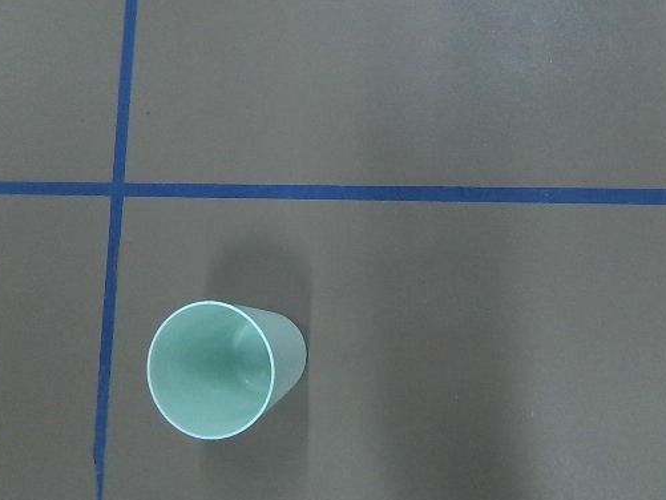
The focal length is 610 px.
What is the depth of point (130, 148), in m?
0.46
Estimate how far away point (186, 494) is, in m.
0.43
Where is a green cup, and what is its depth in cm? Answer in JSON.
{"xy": [223, 361], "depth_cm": 42.3}
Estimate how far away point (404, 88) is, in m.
0.42
